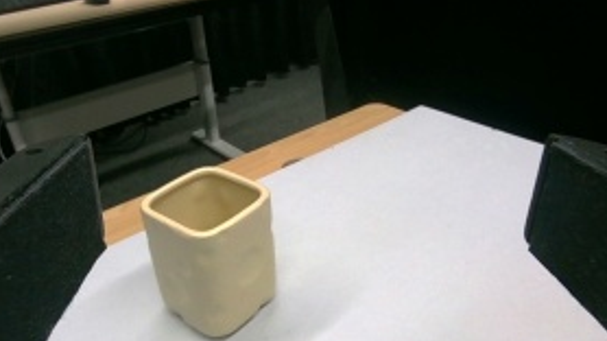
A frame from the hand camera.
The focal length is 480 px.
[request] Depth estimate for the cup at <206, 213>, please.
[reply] The depth is 0.415m.
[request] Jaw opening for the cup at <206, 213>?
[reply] About 0.097m across.
